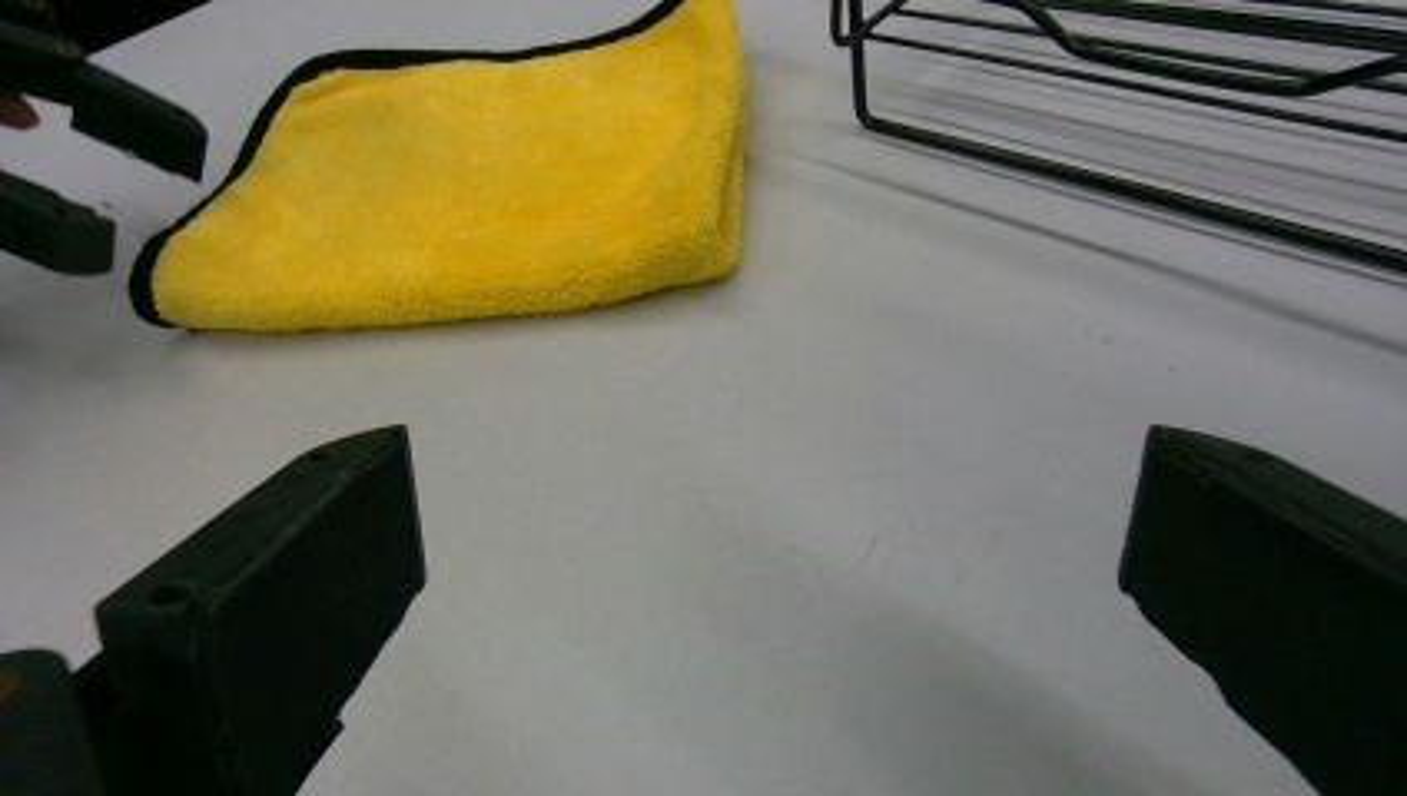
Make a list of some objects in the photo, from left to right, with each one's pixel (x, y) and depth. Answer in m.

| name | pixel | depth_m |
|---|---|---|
| yellow towel | [376, 187] | 0.260 |
| black wire rack | [1282, 121] | 0.217 |

